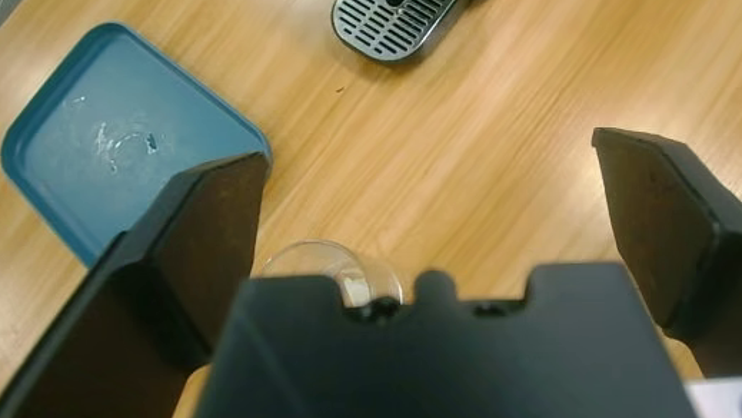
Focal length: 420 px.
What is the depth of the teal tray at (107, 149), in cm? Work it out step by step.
Real size ≈ 17.5 cm
Edge pixels: (43, 216), (195, 80)
Size in the image = sqrt((195 - 43)^2 + (216 - 80)^2) = 204 px
Distance = focal length * real size / size in the image = 420 * 17.5 / 204 = 36.0 cm
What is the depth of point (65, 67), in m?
0.382
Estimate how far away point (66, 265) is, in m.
0.350
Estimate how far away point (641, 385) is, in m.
0.045
